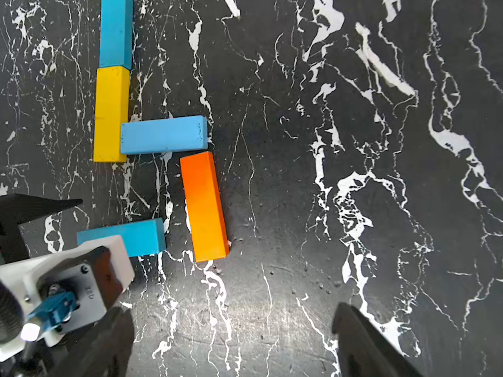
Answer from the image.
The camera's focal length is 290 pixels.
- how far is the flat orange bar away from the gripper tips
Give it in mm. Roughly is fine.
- I'd put it at 163mm.
